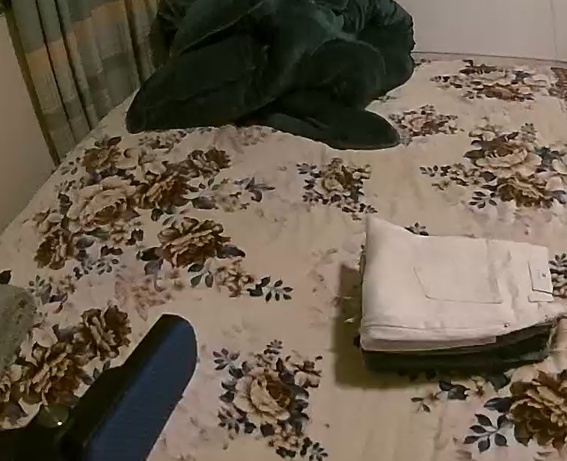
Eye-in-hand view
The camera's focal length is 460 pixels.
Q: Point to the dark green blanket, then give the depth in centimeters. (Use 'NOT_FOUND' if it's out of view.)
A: 273,60, 126.0 centimetres
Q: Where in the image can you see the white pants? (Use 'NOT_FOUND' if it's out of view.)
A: 449,292
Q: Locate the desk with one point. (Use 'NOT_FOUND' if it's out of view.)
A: NOT_FOUND
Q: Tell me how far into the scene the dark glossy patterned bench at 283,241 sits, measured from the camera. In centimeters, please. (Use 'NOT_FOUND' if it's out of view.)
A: NOT_FOUND
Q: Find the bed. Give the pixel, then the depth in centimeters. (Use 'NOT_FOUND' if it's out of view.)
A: 243,213, 108.9 centimetres
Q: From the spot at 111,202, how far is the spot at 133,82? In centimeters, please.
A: ~95.2 centimetres
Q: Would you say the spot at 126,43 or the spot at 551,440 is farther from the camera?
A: the spot at 126,43
